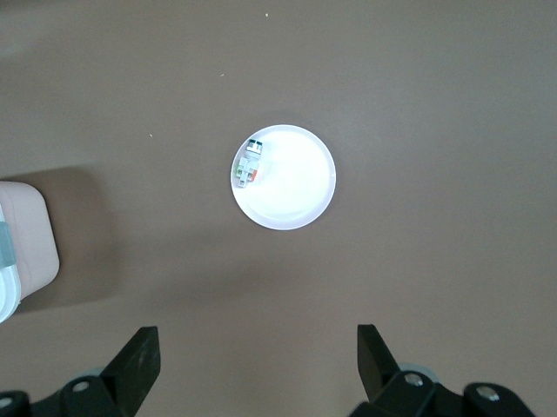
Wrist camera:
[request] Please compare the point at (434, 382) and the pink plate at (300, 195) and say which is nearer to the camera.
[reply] point at (434, 382)
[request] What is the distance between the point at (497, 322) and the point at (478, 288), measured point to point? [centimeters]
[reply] 7.7
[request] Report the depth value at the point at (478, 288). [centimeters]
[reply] 62.3
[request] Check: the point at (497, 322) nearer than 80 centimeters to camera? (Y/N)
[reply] Y
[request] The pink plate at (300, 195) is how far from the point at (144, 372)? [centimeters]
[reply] 49.3
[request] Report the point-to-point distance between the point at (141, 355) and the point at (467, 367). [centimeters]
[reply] 69.9
